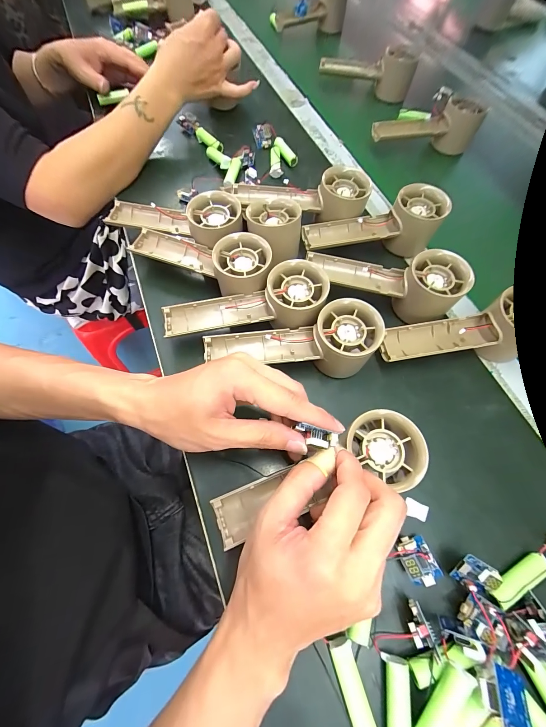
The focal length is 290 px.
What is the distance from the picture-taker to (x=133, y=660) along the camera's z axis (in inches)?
12.21

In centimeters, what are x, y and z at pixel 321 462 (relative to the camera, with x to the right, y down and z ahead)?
(3.1, 6.4, 18.6)

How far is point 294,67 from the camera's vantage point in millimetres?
737

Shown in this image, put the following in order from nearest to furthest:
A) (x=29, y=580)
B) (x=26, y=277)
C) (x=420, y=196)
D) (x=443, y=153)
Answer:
1. (x=29, y=580)
2. (x=420, y=196)
3. (x=443, y=153)
4. (x=26, y=277)

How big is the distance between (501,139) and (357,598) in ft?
2.098

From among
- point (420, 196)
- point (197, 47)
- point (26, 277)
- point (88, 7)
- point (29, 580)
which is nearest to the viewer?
point (29, 580)

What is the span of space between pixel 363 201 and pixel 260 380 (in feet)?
0.859

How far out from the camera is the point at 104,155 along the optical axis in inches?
14.32

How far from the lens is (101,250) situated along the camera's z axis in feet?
1.868

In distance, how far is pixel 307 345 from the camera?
0.271 m

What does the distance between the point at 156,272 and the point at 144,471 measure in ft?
0.814

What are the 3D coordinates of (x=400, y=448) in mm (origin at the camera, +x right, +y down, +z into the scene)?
(93, 62, 212)

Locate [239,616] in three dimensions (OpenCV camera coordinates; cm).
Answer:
(-1.9, 14.8, 17.0)

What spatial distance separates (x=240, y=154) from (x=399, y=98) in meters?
0.338

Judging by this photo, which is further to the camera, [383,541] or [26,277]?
[26,277]

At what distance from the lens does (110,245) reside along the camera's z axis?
0.576 meters

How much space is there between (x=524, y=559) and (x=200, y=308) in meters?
0.339

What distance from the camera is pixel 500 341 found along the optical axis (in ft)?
0.886

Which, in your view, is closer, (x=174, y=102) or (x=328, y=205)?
(x=328, y=205)

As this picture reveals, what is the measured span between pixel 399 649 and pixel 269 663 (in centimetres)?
10.1

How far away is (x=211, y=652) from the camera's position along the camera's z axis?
0.173m

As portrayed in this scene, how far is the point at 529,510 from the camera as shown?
0.240 metres

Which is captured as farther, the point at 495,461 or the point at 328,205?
the point at 328,205
